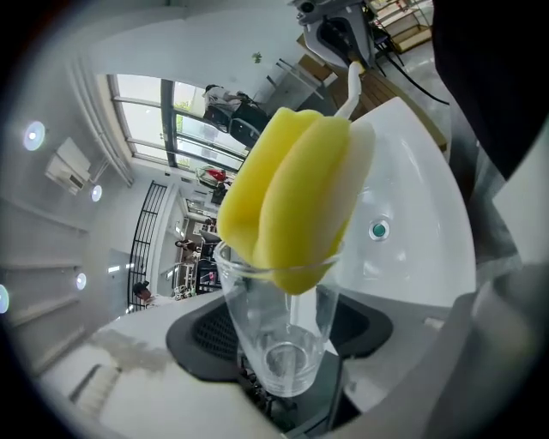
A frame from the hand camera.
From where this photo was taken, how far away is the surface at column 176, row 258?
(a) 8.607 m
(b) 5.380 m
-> (b)
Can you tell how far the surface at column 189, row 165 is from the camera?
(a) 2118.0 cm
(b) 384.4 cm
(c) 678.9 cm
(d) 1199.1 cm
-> (b)
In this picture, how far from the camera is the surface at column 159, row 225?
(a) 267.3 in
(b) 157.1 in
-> (b)
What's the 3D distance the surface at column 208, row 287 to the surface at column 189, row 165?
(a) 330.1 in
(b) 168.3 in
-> (b)
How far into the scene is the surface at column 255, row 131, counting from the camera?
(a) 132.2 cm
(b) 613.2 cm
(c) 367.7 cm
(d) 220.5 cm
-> (a)
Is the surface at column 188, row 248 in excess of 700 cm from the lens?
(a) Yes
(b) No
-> (b)
